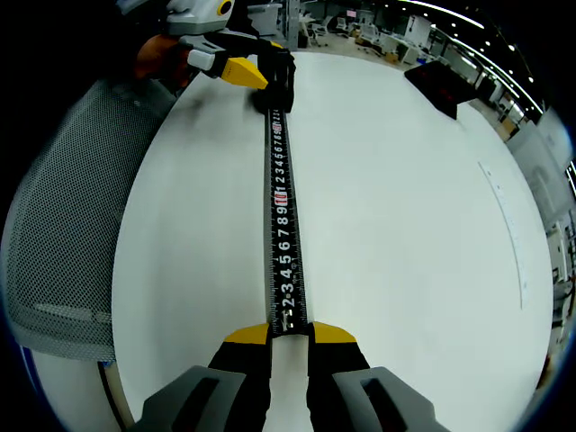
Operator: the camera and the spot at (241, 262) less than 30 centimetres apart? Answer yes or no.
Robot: Yes
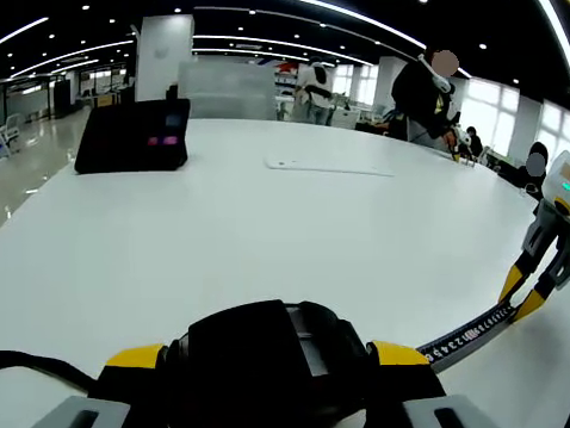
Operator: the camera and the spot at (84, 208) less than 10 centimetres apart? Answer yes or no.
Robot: No
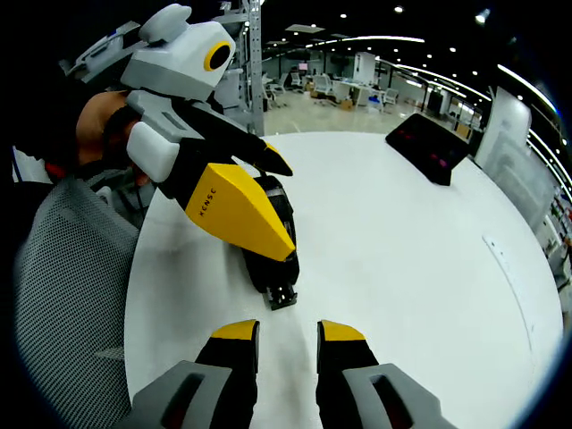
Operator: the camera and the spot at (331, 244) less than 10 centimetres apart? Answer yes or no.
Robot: No
